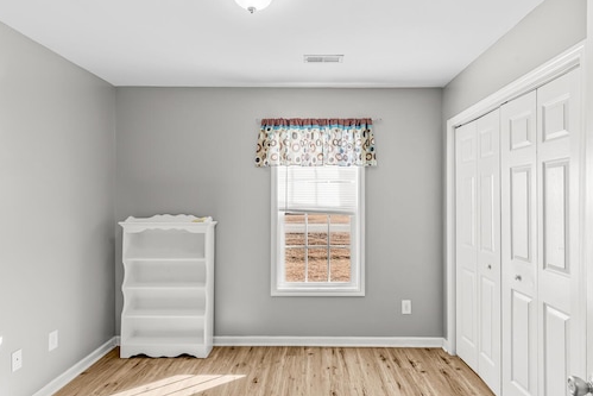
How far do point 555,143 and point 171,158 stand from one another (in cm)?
327

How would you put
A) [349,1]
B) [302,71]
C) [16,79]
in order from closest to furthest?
[349,1] < [16,79] < [302,71]

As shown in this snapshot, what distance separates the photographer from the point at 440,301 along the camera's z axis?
4191 mm

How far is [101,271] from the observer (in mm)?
4049

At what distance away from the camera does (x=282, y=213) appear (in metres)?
4.29

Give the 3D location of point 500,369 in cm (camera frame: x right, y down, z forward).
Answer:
(143, 119, 301)

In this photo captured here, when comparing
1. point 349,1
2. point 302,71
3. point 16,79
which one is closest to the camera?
point 349,1

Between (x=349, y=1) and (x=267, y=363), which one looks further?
(x=267, y=363)

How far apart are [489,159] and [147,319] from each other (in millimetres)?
3273

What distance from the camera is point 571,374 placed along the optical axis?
2198 millimetres

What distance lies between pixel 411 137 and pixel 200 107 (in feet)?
6.84

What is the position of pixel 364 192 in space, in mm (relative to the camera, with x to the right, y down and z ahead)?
(666, -59, 4229)

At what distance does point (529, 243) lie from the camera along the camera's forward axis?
8.55 feet

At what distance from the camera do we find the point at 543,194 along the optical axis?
2.44 metres

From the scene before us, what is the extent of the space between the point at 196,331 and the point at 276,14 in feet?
9.51

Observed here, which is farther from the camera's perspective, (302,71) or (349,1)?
(302,71)

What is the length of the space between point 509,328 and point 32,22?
12.0ft

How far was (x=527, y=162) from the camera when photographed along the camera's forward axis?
261 cm

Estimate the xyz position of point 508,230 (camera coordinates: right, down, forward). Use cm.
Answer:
(142, 21, 287)

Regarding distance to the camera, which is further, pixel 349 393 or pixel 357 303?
pixel 357 303

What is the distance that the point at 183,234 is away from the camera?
418 centimetres

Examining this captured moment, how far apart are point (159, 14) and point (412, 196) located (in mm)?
2748

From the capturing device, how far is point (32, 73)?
3.02 m
